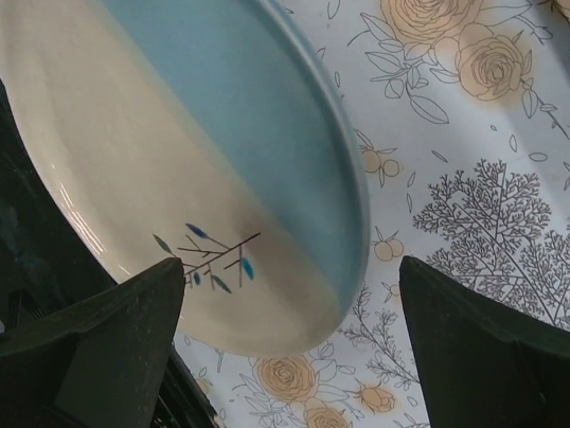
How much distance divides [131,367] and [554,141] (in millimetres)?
187

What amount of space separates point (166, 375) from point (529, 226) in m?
0.245

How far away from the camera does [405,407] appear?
0.237m

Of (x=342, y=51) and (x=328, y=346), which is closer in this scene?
(x=342, y=51)

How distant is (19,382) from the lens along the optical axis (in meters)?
0.062

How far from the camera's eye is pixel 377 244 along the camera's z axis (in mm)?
216

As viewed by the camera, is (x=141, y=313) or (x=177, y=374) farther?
(x=177, y=374)

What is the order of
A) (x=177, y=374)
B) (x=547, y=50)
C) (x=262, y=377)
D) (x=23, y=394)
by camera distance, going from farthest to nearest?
(x=177, y=374) → (x=262, y=377) → (x=547, y=50) → (x=23, y=394)

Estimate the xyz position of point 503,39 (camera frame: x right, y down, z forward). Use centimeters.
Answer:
(9.4, -7.5, 17.4)

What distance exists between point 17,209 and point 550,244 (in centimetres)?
32.8

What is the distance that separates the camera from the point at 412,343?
133 millimetres

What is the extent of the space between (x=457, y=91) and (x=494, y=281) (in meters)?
0.094

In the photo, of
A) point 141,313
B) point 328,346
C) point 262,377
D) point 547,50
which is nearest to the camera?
point 141,313

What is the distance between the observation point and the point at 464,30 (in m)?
0.178

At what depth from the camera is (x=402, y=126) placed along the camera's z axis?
7.77 inches

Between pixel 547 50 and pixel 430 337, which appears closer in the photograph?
pixel 430 337

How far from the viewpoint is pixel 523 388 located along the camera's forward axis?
6.8 centimetres

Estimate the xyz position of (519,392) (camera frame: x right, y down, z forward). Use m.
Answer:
(0.040, 0.030, 0.069)

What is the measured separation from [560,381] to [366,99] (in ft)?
0.530

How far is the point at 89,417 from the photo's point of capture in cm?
8.3

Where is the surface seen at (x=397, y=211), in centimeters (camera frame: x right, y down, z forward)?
(5.7, -0.1, 20.8)

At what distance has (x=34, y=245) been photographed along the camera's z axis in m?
0.297

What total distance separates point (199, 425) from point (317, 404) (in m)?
0.095
